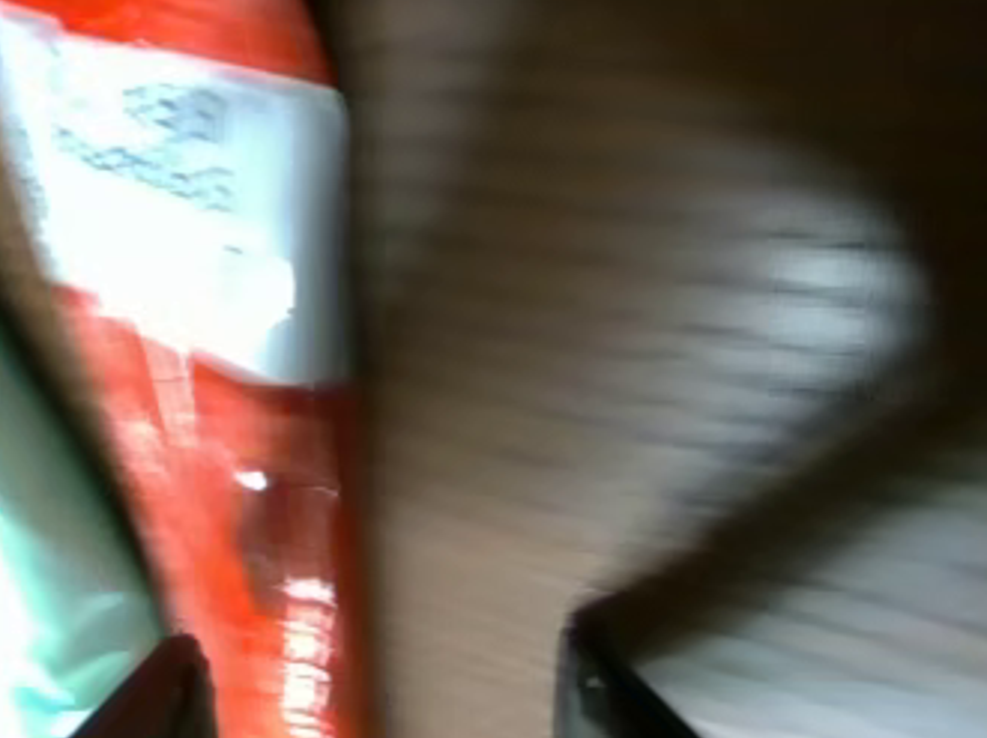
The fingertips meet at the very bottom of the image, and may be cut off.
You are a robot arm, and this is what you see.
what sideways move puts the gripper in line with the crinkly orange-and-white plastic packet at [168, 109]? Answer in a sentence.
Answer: Laterally, the crinkly orange-and-white plastic packet at [168, 109] lies away from the gripper tips by 0.014 meters to the left.
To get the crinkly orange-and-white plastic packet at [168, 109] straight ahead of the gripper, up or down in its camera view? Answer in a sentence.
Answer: In my own camera frame, to point at the crinkly orange-and-white plastic packet at [168, 109] I have to go up.
